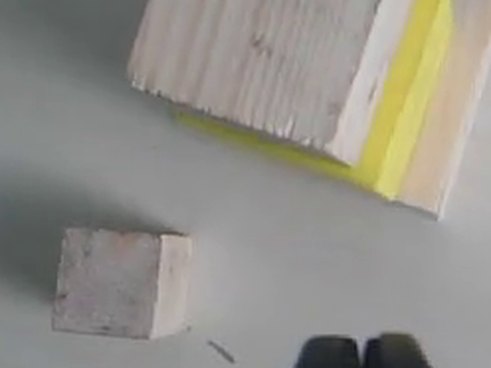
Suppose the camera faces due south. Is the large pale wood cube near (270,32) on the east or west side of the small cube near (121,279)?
West.
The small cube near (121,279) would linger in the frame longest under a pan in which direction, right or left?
Left.
